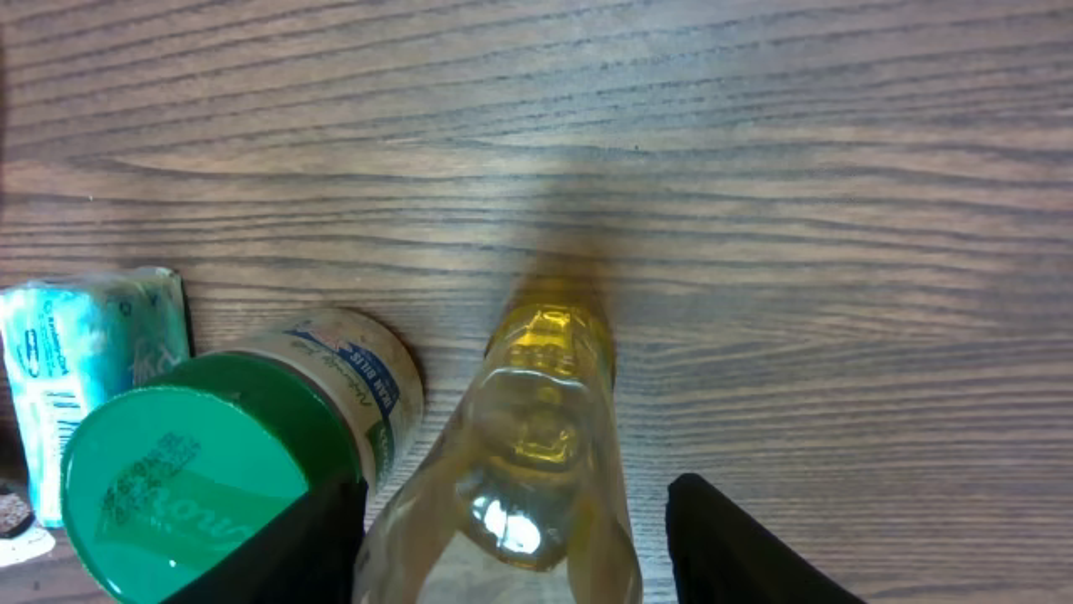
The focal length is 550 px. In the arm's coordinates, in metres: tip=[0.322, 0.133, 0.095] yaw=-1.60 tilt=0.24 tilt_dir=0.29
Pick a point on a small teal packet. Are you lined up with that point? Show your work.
Small teal packet: pixel (91, 326)
Where the gripper would land: (554, 340)
Error right in the picture ~ -0.138 m
Error up in the picture ~ 0.012 m
Picture right, in the arm's axes = (cos(yaw), sin(yaw)) = (cos(-1.60), sin(-1.60)) = (-0.029, -1.000)
Picture up, in the arm's axes = (-sin(yaw), cos(yaw)) = (1.000, -0.029)
Move = error right * picture right + error up * picture up = -0.138 * (-0.029, -1.000) + 0.012 * (1.000, -0.029) = (0.016, 0.138) m
Target = tip + move = (0.322, 0.133) + (0.016, 0.138) = (0.338, 0.271) m
Distance to move = sqrt(0.016**2 + 0.138**2) = 0.139 m
Lined up (within 0.02 m)? 0.139 >= 0.02, so no
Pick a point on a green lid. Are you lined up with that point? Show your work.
Green lid: pixel (207, 447)
Where the gripper would land: (554, 340)
Error right in the picture ~ -0.075 m
Error up in the picture ~ -0.004 m
Picture right, in the arm's axes = (cos(yaw), sin(yaw)) = (cos(-1.60), sin(-1.60)) = (-0.029, -1.000)
Picture up, in the arm's axes = (-sin(yaw), cos(yaw)) = (1.000, -0.029)
Move = error right * picture right + error up * picture up = -0.075 * (-0.029, -1.000) + (-0.004) * (1.000, -0.029) = (-0.002, 0.075) m
Target = tip + move = (0.322, 0.133) + (-0.002, 0.075) = (0.320, 0.208) m
Distance to move = sqrt((-0.002)**2 + 0.075**2) = 0.075 m
Lined up (within 0.02 m)? 0.075 >= 0.02, so no
